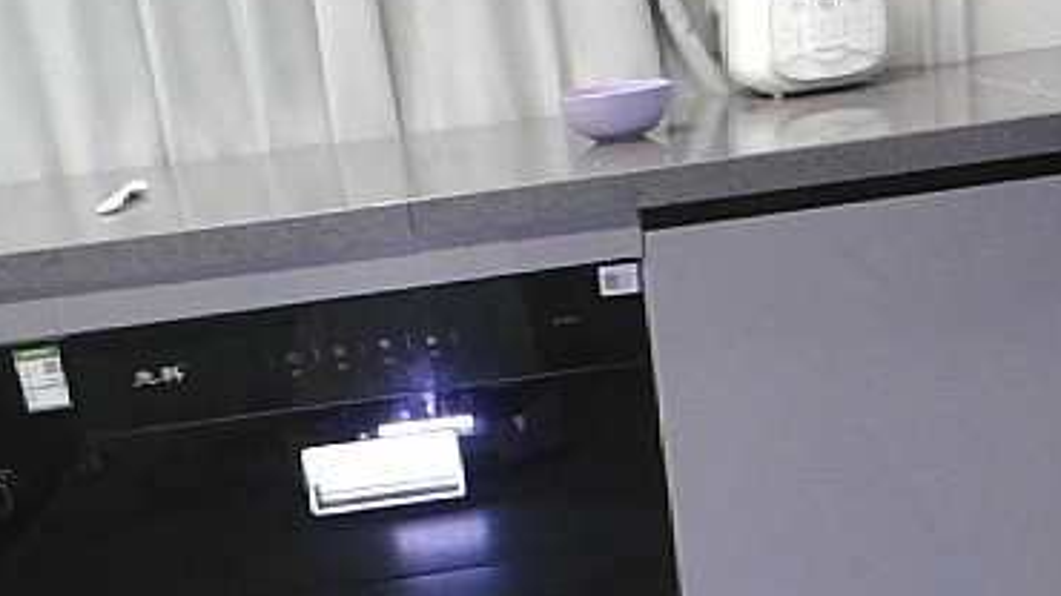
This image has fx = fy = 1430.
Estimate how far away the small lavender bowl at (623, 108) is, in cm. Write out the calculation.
True size ~ 11.6 cm
Edges: (563, 108), (666, 108)
Apparent size = 666 - 563 = 103 px
Distance from the camera = focal length * true size / apparent size = 1430 * 11.6 / 103 = 161.0 cm
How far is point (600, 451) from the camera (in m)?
1.516
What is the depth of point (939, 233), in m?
1.457
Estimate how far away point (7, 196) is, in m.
1.850
